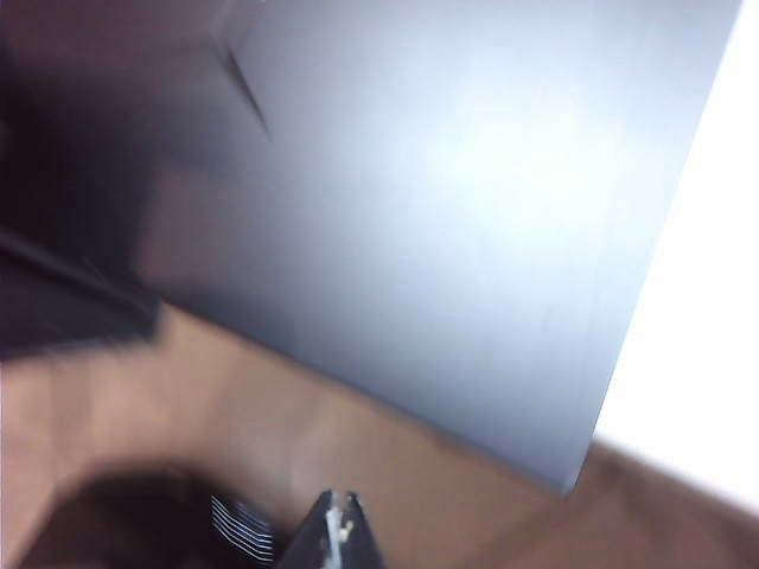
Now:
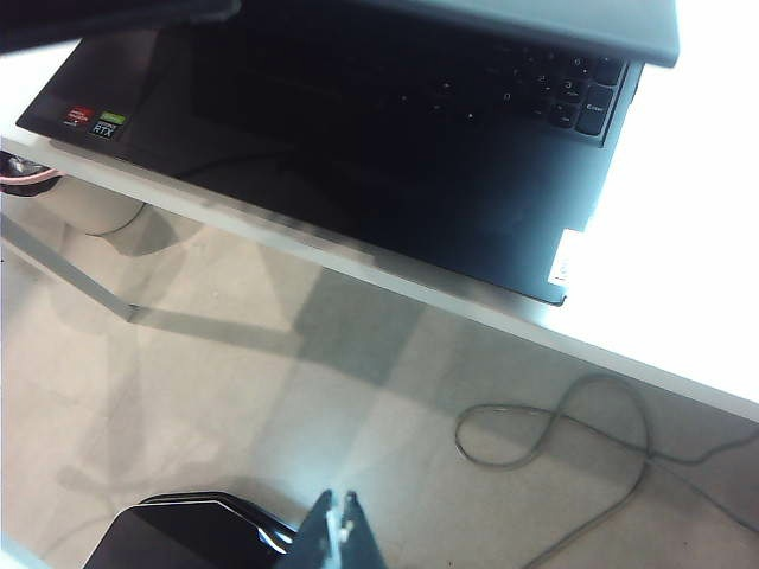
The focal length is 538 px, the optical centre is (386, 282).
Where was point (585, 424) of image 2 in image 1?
hidden
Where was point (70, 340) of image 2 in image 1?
hidden
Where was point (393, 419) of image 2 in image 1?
hidden
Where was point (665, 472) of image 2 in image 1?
hidden
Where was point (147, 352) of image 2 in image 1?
hidden
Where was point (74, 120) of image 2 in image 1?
out of view
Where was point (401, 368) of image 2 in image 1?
hidden
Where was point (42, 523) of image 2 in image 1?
out of view
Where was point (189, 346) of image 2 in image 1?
hidden
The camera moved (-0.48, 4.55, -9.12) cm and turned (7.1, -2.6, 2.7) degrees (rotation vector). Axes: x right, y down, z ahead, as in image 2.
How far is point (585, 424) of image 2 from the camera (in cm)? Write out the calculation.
In image 1: hidden, so can't triangulate
Estimated depth ≈ 97.2 cm
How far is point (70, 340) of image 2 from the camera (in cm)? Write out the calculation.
In image 1: hidden, so can't triangulate
Estimated depth ≈ 113.7 cm
